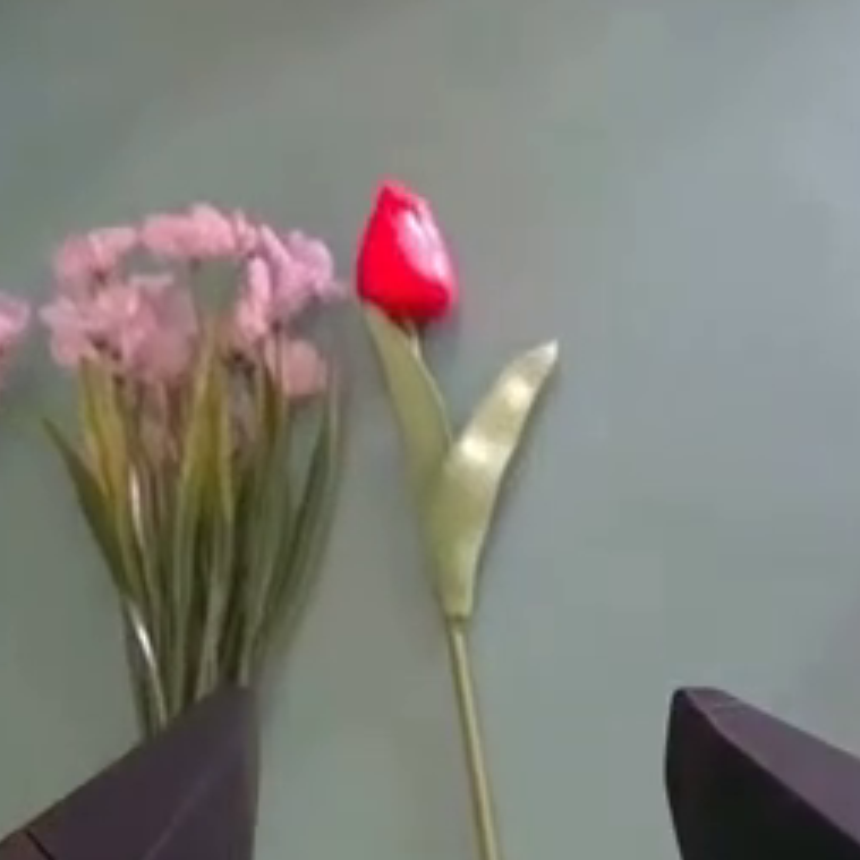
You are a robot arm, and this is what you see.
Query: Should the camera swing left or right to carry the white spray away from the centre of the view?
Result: right
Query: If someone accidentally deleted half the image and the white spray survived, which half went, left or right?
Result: right
